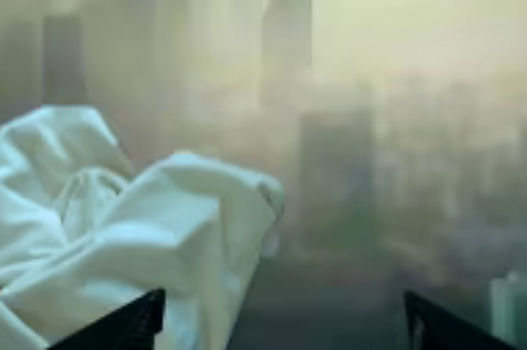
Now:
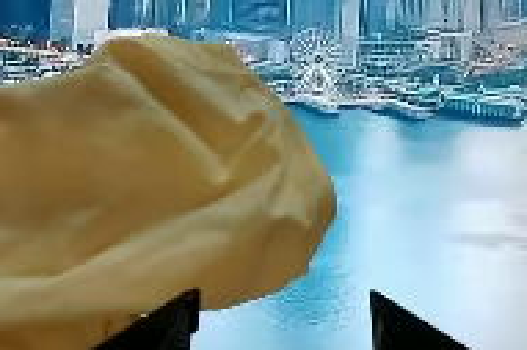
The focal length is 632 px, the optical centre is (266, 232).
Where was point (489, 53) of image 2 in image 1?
out of view
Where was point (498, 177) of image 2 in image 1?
out of view
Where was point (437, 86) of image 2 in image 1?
out of view
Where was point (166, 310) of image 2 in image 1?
on the gripper
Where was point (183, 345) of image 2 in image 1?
on the gripper
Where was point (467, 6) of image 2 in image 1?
out of view
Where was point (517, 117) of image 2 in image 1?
out of view
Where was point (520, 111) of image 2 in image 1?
out of view
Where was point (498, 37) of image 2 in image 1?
out of view
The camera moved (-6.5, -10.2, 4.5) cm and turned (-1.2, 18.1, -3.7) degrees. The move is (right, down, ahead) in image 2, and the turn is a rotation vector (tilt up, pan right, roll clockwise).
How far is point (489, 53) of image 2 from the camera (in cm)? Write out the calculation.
Match in image 1: out of view, so can't triangulate
Estimated depth: about 50.8 cm
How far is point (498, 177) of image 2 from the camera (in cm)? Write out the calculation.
Match in image 1: out of view, so can't triangulate
Estimated depth: about 50.2 cm
